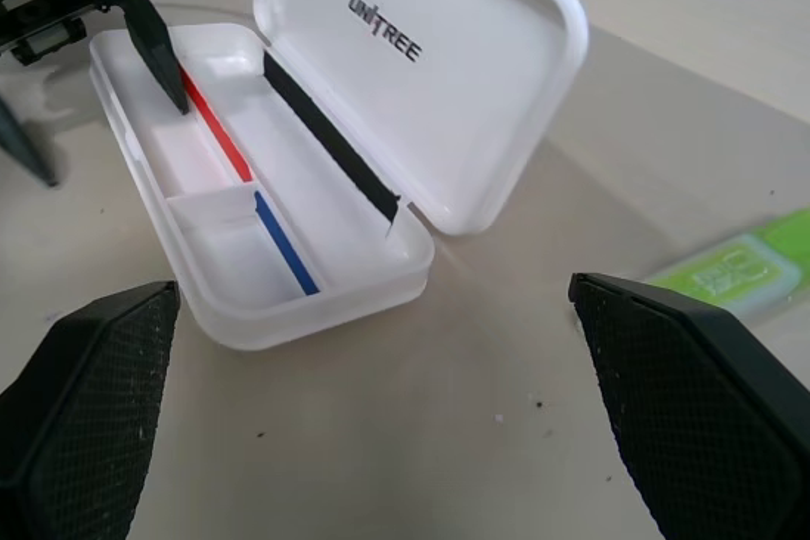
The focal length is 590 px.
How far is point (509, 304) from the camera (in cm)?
21.1
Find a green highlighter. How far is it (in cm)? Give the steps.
Pixel: (759, 267)
Edge pixels: (726, 240), (759, 311)
Size in pixels = √((759 - 726)² + (311 - 240)²) = 78 px
True size ≈ 2.7 cm
Distance = focal length × true size / size in pixels = 590 × 2.7 / 78 = 20.4 cm
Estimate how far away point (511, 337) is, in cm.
20.2
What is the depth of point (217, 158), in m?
0.268
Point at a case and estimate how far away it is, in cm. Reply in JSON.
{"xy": [415, 65], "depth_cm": 21.9}
